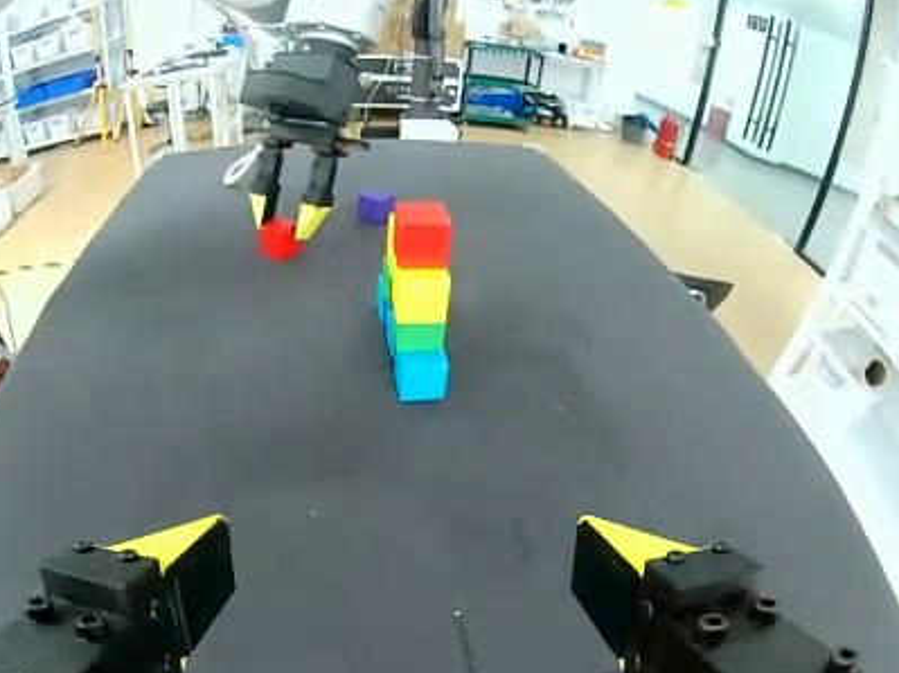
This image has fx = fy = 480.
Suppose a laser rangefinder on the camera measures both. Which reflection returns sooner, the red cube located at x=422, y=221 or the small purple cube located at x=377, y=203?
The red cube.

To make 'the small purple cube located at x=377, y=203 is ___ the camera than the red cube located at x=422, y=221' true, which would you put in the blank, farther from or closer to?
Farther from.

